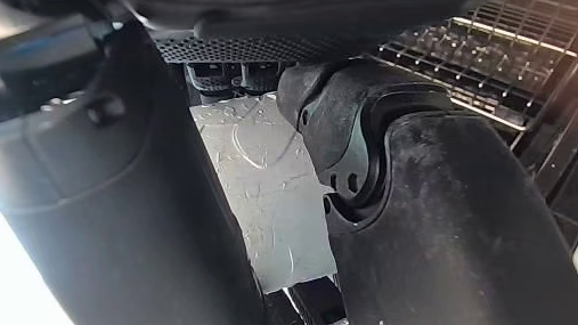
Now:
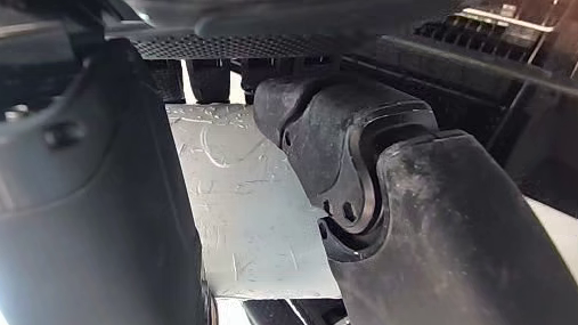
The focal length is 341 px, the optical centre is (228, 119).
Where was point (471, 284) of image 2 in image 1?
moved
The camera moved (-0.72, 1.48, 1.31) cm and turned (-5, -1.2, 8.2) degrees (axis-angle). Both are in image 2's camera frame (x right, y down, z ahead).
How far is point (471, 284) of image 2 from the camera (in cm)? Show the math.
Match in image 1: it moved, so can't triangulate
Estimated depth ≈ 5.6 cm
